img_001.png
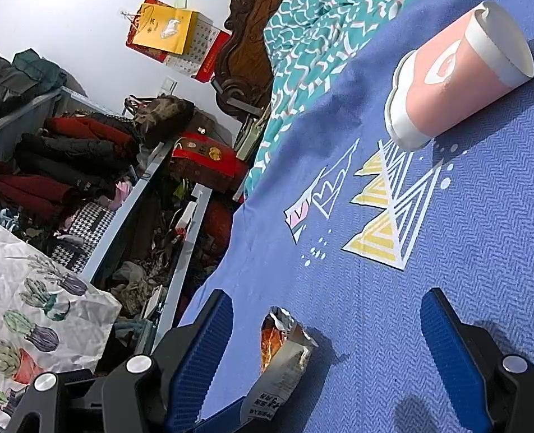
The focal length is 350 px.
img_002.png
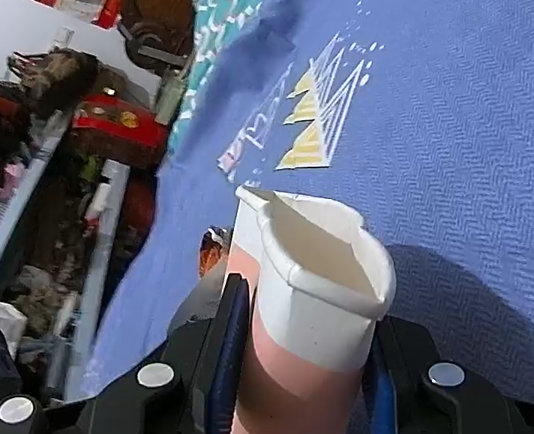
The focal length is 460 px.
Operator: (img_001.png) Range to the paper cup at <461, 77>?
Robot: 0.14 m
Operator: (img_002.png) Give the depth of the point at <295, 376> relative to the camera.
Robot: 0.09 m
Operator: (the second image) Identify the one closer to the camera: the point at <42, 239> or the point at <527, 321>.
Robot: the point at <527, 321>
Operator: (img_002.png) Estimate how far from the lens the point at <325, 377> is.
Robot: 0.09 m
